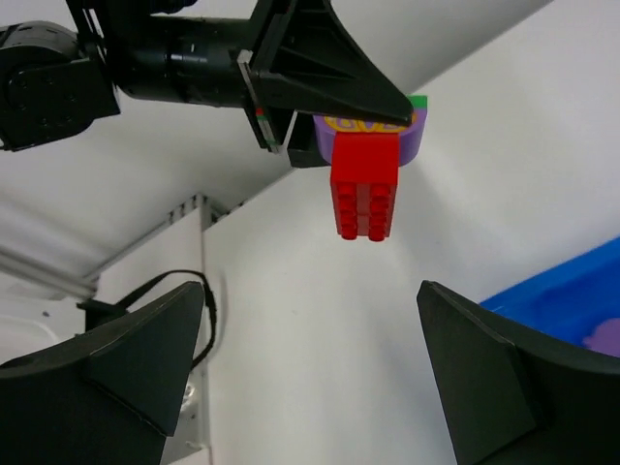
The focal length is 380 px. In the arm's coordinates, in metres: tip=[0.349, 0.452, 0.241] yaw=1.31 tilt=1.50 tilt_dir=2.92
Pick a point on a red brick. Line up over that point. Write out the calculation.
Red brick: pixel (365, 189)
Spot straight below the gripper: (461, 411)
Error right in the picture ≈ 0.023 m (measured in the arm's xy plane; from this camera angle, the point appears left of the landing spot)
Error up in the picture ≈ 0.054 m
Picture right, in the arm's axes = (cos(yaw), sin(yaw)) = (cos(1.31), sin(1.31)) = (0.258, 0.966)
Picture up, in the arm's axes = (-sin(yaw), cos(yaw)) = (-0.966, 0.258)
Move = error right × picture right + error up × picture up = 0.023 × (0.258, 0.966) + 0.054 × (-0.966, 0.258) = (-0.046, 0.036) m
Goal = tip + move = (0.349, 0.452) + (-0.046, 0.036) = (0.303, 0.488) m
Distance to move = √((-0.046)² + 0.036²) = 0.058 m
Lined up already (within 0.02 m)? 0.058 ≥ 0.02, so no
